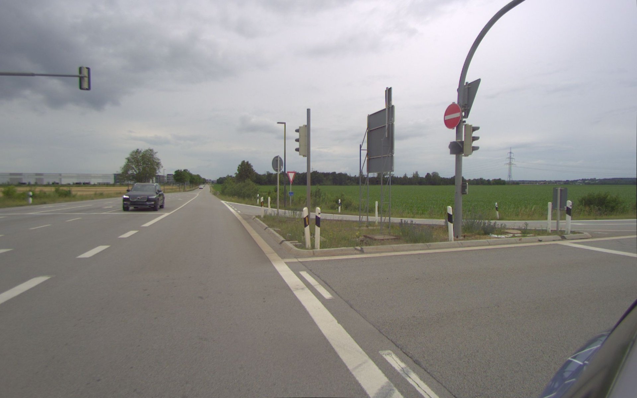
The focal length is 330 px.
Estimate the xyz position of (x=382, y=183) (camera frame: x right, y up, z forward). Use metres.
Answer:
(2.43, 0.41, 11.74)

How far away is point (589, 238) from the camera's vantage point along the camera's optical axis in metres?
10.1

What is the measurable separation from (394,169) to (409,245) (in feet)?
13.4

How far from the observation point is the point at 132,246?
26.1 ft

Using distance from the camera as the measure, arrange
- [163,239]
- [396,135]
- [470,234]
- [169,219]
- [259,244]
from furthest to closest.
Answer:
[169,219], [396,135], [470,234], [163,239], [259,244]

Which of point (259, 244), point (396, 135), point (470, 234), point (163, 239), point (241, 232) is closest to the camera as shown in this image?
point (259, 244)

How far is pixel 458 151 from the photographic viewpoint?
9848 mm

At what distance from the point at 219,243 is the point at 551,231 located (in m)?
10.3

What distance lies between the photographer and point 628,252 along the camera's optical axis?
26.7 feet

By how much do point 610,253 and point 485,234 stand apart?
9.47 feet

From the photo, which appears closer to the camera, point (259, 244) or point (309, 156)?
point (259, 244)

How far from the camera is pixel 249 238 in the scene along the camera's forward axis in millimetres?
9612

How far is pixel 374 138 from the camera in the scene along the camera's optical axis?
13.2 m

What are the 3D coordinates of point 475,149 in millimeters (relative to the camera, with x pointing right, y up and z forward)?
(4956, 1365, 10131)

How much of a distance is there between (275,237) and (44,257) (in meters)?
5.30

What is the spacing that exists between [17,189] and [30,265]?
3767 centimetres

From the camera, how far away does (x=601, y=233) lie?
433 inches

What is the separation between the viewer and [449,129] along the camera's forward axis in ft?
33.1

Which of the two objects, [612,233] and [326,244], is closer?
[326,244]

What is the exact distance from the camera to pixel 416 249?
809 centimetres

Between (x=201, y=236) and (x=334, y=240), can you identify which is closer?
(x=334, y=240)

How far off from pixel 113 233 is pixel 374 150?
9.57m

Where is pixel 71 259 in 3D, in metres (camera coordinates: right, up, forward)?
(-4.78, -1.21, 6.48)
